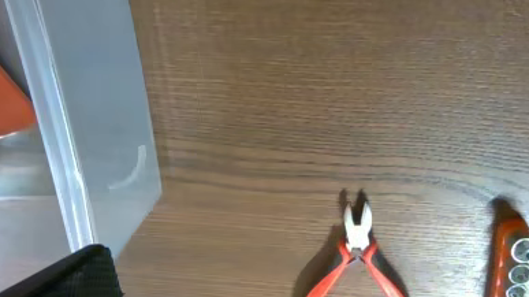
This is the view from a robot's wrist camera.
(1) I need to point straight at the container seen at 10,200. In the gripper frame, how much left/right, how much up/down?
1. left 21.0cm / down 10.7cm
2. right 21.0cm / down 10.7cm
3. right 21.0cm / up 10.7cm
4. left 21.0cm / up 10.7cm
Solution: 1
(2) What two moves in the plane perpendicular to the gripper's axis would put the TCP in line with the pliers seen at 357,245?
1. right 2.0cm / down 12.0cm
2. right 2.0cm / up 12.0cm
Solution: 1
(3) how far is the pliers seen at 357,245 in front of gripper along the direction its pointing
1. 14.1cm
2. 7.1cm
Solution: 1
